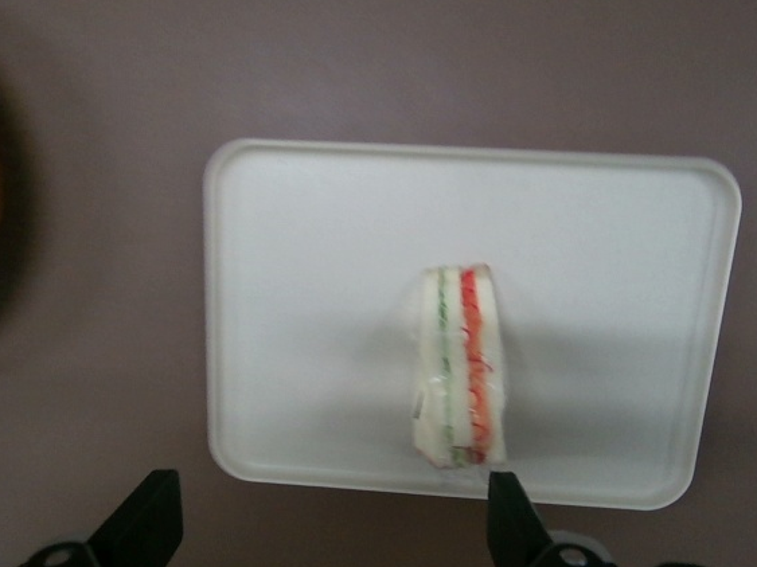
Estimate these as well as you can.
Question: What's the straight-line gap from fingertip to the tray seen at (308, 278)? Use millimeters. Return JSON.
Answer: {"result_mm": 246}

